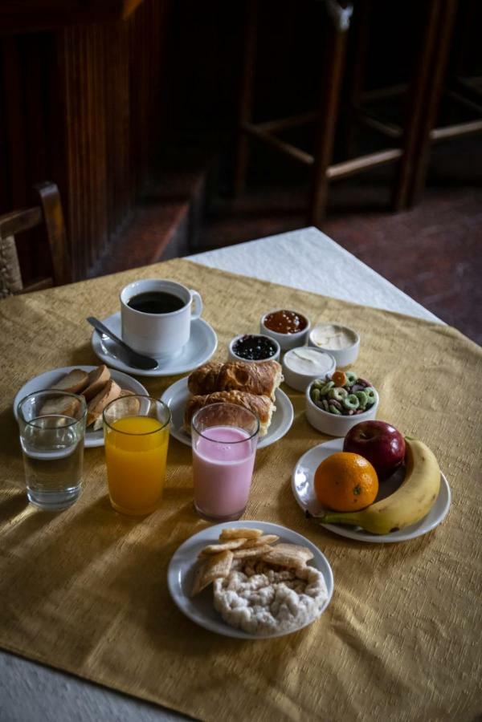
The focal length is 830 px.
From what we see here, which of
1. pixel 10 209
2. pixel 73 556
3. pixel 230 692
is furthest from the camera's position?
pixel 10 209

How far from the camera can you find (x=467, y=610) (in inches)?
38.9

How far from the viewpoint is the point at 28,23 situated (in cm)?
210

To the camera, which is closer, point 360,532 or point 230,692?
point 230,692

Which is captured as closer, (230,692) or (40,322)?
(230,692)

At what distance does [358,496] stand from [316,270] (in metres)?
0.79

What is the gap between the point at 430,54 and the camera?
3.42 m

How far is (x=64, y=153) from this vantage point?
2436 millimetres

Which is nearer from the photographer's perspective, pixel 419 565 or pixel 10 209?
pixel 419 565

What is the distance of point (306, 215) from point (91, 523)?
2.61 metres

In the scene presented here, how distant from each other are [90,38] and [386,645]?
2.11m

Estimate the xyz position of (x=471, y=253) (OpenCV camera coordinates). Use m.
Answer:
(1.00, -0.47, 3.60)

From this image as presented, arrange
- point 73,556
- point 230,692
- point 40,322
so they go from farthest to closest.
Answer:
point 40,322
point 73,556
point 230,692

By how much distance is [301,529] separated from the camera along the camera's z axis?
3.57 feet

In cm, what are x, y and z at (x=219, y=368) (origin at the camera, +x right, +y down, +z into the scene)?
(-3, 1, 126)

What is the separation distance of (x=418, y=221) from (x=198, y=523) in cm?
298

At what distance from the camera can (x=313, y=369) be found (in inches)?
53.9

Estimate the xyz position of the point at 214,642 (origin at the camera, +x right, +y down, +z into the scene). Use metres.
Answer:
(-0.03, 0.31, 0.92)

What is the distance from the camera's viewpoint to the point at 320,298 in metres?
1.65

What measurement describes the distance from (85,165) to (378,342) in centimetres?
143

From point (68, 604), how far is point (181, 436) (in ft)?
1.09

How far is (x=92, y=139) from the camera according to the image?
2631mm

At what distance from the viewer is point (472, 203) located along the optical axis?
13.1 feet
